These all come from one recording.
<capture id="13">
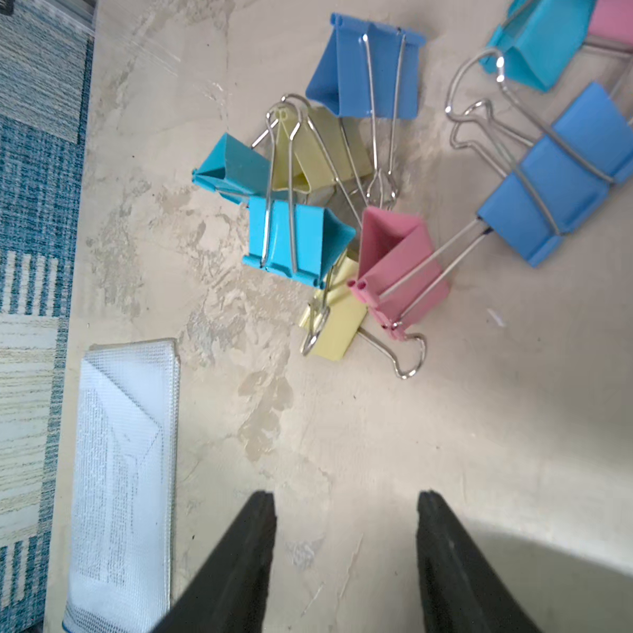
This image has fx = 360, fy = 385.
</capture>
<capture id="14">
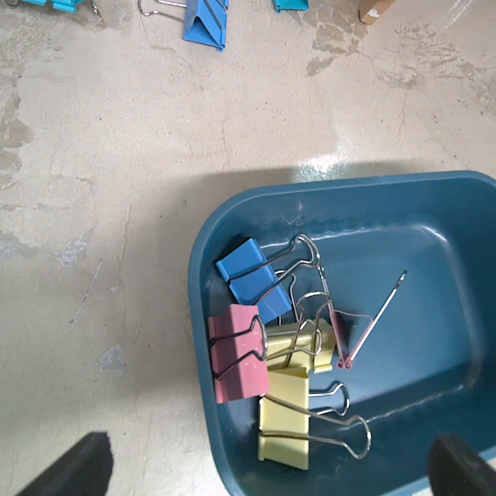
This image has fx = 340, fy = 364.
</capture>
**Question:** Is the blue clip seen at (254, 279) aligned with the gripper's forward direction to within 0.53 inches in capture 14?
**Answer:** no

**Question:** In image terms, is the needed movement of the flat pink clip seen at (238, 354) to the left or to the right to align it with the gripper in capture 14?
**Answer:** right

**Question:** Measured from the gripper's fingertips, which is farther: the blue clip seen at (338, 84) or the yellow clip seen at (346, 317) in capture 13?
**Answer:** the blue clip

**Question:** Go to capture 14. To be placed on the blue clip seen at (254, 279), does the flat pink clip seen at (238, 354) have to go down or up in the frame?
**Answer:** up

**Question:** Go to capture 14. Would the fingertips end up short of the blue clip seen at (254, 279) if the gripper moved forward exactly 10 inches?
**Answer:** no

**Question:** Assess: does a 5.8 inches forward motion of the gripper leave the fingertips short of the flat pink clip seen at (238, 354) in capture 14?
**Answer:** no

